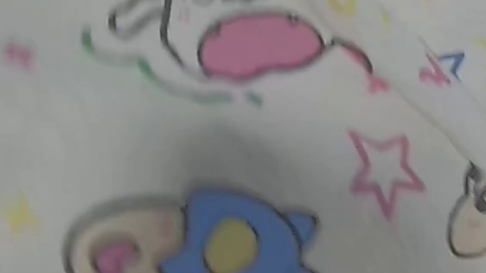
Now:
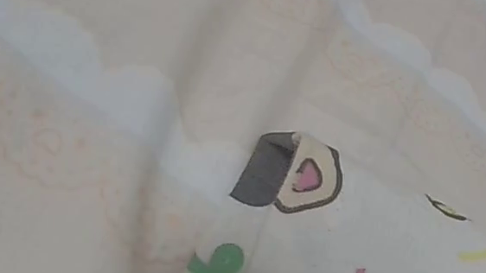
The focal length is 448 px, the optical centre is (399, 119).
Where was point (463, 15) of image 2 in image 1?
out of view
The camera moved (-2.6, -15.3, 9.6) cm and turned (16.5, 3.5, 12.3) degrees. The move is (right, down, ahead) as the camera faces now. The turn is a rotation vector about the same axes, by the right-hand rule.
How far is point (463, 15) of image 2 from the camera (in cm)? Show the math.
Same point in image 1: out of view, so can't triangulate
Depth by eye ≈ 20.1 cm
